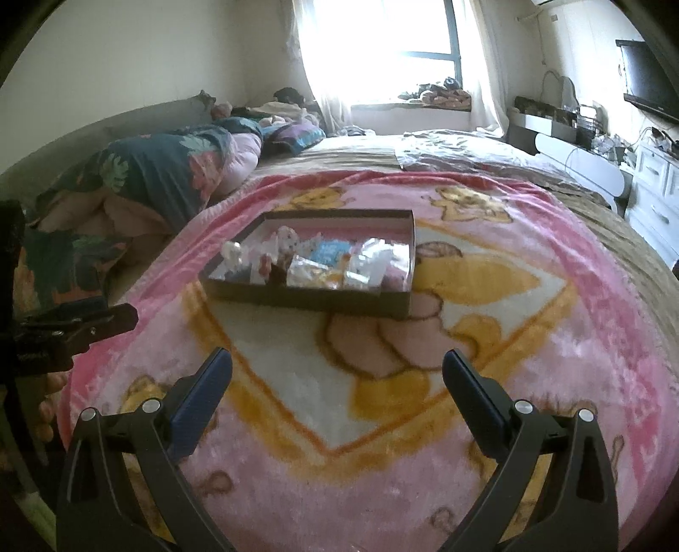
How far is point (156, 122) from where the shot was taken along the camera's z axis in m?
1.208

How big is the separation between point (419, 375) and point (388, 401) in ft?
0.136

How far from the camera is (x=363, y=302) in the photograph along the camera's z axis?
291 mm

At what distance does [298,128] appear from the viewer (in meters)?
1.315

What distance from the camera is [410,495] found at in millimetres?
135

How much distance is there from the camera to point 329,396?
0.727 ft

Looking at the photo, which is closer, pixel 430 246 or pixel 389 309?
pixel 389 309

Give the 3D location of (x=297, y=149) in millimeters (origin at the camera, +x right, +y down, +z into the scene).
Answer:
(-205, -679, 1235)

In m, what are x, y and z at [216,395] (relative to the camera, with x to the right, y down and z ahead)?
(-0.050, 0.048, 0.093)

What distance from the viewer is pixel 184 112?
141.9 cm

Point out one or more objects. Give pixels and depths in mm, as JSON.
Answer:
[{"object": "packets", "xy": [313, 266], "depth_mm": 324}, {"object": "blanket", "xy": [531, 306], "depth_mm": 265}]

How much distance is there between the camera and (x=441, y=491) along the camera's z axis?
133 mm

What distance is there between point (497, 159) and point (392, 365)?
1.050m

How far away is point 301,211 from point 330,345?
309 mm

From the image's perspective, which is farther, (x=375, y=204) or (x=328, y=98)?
(x=328, y=98)

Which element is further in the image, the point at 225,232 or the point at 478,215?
the point at 225,232

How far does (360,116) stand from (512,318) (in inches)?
110.33

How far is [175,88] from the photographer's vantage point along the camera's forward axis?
54.31 inches
